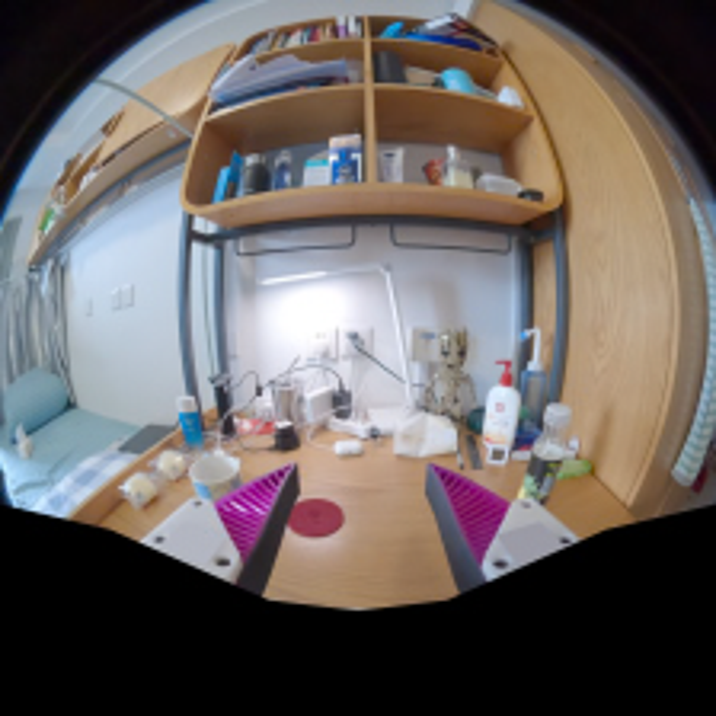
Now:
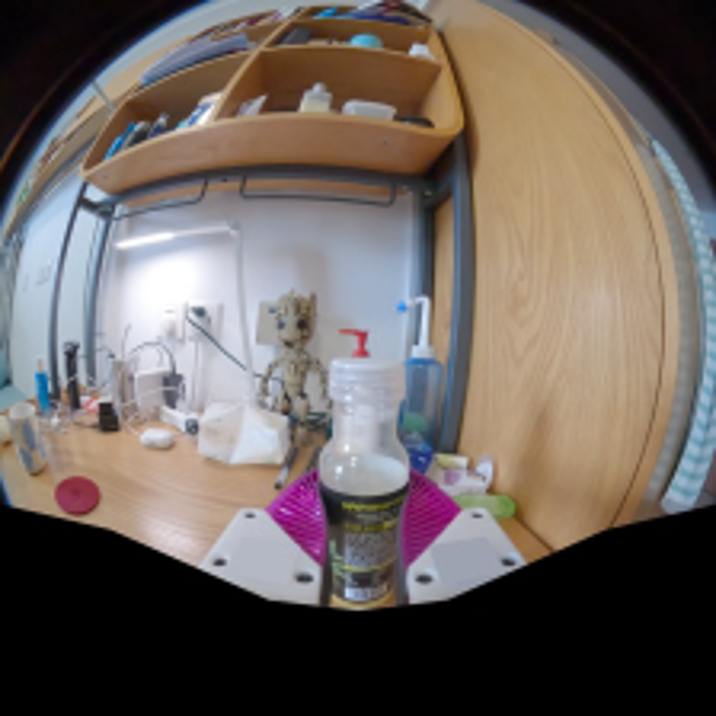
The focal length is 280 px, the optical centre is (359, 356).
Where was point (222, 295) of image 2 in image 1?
[371, 321]
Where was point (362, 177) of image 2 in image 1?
[487, 229]
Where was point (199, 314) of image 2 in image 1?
[353, 338]
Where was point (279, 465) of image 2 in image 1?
[455, 452]
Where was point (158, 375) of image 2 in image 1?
[327, 394]
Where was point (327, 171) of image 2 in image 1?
[460, 223]
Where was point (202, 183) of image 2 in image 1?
[350, 229]
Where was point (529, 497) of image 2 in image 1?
[598, 461]
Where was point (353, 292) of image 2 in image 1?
[475, 314]
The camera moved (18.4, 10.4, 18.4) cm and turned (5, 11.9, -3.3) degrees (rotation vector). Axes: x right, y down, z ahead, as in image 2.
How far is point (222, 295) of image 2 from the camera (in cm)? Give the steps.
In image 1: (371, 321)
Lens distortion: too large to triangulate
Depth ~ 55.4 cm
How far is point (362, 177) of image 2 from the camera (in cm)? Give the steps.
In image 1: (487, 229)
Lens distortion: too large to triangulate
Depth ~ 44.5 cm
